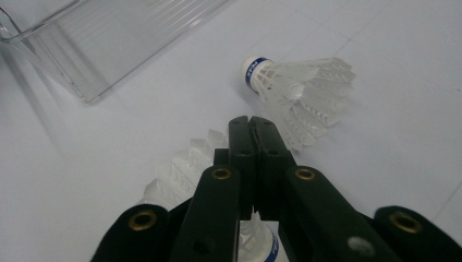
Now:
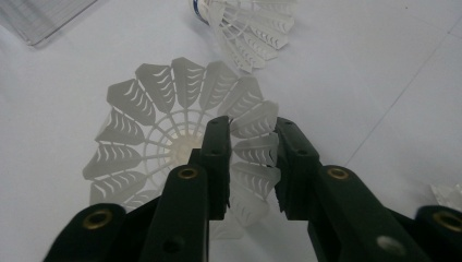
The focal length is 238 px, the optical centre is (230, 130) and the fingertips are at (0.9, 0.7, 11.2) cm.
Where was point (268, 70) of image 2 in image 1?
[317, 147]
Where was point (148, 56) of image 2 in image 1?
[197, 121]
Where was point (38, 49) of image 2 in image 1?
[91, 105]
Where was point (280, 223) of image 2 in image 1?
out of view
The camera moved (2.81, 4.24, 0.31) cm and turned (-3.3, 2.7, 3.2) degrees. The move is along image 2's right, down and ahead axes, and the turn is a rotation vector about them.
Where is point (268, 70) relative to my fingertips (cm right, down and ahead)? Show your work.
Match in image 1: (317, 147)
Lens distortion: small
Corrected for the turn = (317, 147) rotated by (3.3, -2.7, -3.2) degrees = (305, 129)
Parallax in y = 129 − 70 = 59 px
Pixels from centre = 129 − 130 = -1 px
Depth = (focal length × move down − pixels from centre × move ahead) / parallax = (238 × 4.24 − (-1) × 0.31) / 59 = (1009.12 − (-0.31)) / 59 = 1009.43 / 59 = 17.1 cm
Right of the camera = (x − centre x) × depth / focal length = (268 − 230) × 17.1 / 238 = 2.7 cm
Down from the camera = (y − centre y) × depth / focal length = (70 − 130) × 17.1 / 238 = -4.3 cm
Offset = (right, down, depth) − fingertips = (2.7, -4.3, 17.1) − (0.9, 0.7, 11.2) = (1.8, -5.0, 5.9) cm
Would closing now pinch that exact spot? no
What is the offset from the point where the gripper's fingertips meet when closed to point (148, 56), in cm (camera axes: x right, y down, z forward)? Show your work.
Match in image 1: (197, 121)
Lens distortion: small
Corrected for the turn = (197, 121) rotated by (3.3, -2.7, -3.2) degrees = (185, 109)
Parallax in y = 109 − 56 = 53 px
Pixels from centre = 109 − 130 = -21 px
Depth = (focal length × move down − pixels from centre × move ahead) / parallax = (238 × 4.24 − (-21) × 0.31) / 53 = (1009.12 − (-6.51)) / 53 = 1015.63 / 53 = 19.2 cm
Right of the camera = (x − centre x) × depth / focal length = (148 − 230) × 19.2 / 238 = -6.6 cm
Down from the camera = (y − centre y) × depth / focal length = (56 − 130) × 19.2 / 238 = -6.0 cm
Offset = (right, down, depth) − fingertips = (-6.6, -6.0, 19.2) − (0.9, 0.7, 11.2) = (-7.5, -6.7, 8.0) cm
Would closing now pinch that exact spot? no
